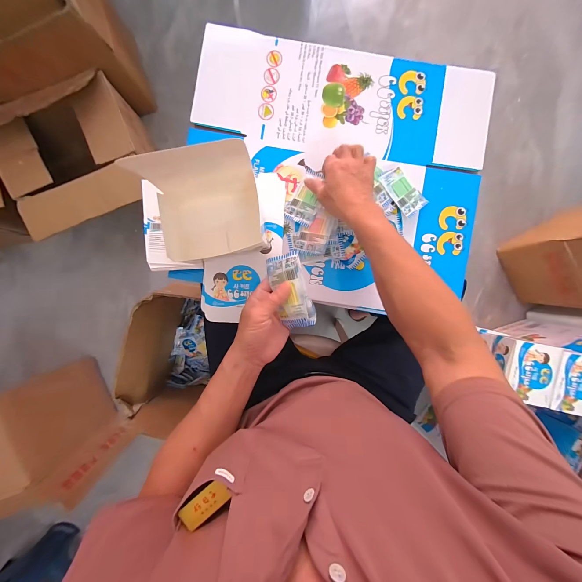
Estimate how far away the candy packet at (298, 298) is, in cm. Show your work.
Endpoints: (279, 255), (302, 327)
Actual size ≈ 11.1 cm
Size in the image = √((302 - 279)² + (327 - 255)²) = 76 px
Focal length ≈ 250 px
Distance = focal length · actual size / size in the image = 250 · 11.1 / 76 = 36.5 cm
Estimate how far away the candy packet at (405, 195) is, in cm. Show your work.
Endpoints: (385, 170), (418, 211)
Actual size ≈ 10.2 cm
Size in the image = √((418 - 385)² + (211 - 170)²) = 53 px
Distance = focal length · actual size / size in the image = 250 · 10.2 / 53 = 48.1 cm
